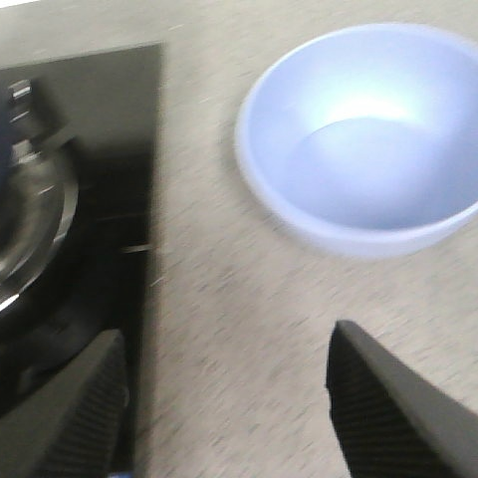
<question>wrist camera vertical offset from the gripper's centerline to the light-blue bowl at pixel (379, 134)</question>
<answer>Up by 0.5 in</answer>
<question>how far do the fingers have to go forward to get to the light-blue bowl</question>
<answer>9.4 in</answer>
<question>In this wrist-cam shot, is the light-blue bowl right of the fingers?</question>
<answer>Yes</answer>
